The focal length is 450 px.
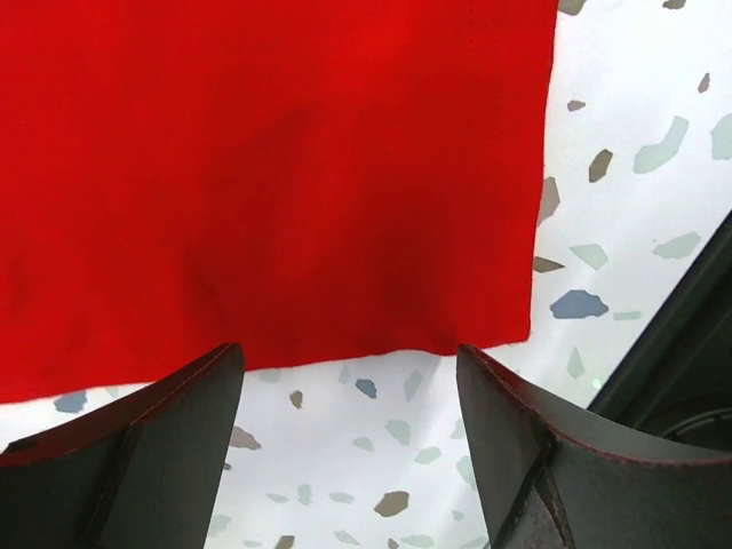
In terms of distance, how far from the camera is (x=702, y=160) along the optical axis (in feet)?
0.459

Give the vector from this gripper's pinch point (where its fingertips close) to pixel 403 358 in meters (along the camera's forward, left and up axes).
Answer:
(0.020, -0.019, -0.006)

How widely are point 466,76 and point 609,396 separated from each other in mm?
140

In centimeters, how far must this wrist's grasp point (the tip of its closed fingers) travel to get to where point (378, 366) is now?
2.5

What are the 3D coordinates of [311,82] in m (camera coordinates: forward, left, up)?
(0.122, 0.017, 0.054)

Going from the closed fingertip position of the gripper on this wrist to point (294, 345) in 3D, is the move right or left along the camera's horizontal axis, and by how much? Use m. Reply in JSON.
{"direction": "left", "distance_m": 0.020}

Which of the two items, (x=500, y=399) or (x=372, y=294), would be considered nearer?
(x=500, y=399)

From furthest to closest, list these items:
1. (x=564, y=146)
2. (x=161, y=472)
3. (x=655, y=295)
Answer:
(x=655, y=295)
(x=564, y=146)
(x=161, y=472)

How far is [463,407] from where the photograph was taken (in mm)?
139

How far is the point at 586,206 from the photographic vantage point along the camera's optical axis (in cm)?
14.5

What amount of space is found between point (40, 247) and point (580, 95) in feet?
0.562

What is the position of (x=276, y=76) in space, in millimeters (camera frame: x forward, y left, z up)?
(120, 26, 55)

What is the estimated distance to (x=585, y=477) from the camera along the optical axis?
0.206 feet

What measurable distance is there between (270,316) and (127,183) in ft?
0.198

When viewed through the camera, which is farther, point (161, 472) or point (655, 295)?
point (655, 295)

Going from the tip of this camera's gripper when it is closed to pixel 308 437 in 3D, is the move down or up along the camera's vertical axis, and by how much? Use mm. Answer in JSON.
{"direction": "down", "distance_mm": 42}

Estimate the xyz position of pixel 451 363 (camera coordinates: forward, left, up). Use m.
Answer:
(0.171, -0.030, -0.033)

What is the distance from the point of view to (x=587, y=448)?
0.066 metres

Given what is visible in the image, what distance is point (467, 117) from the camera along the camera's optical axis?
0.130 metres

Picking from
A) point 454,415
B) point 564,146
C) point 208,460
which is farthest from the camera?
point 454,415

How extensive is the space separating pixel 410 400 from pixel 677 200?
0.389 ft

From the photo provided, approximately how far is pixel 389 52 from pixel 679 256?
0.122 m

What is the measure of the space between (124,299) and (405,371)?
0.103 metres

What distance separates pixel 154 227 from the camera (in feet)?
0.452

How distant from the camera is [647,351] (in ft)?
0.567

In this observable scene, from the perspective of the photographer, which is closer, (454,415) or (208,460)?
(208,460)

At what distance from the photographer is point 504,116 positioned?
0.427 ft
